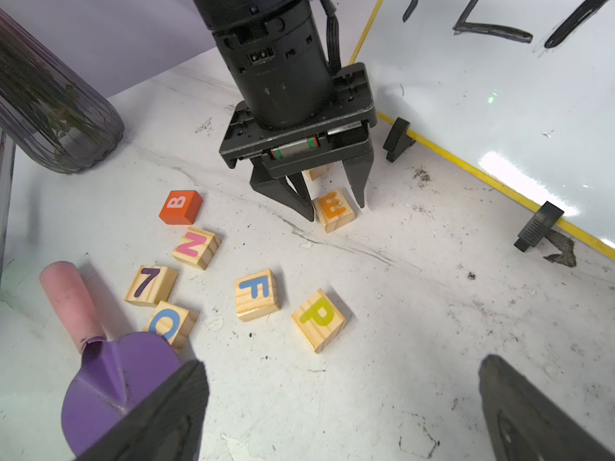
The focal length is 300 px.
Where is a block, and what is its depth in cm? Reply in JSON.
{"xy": [318, 320], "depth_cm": 21.5}
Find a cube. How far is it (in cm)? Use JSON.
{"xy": [151, 287], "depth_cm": 24.9}
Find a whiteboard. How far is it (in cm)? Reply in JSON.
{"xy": [538, 113], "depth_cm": 22.5}
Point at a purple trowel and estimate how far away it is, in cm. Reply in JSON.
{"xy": [128, 366], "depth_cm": 20.6}
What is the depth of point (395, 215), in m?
0.270
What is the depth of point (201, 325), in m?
0.240
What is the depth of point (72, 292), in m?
0.245
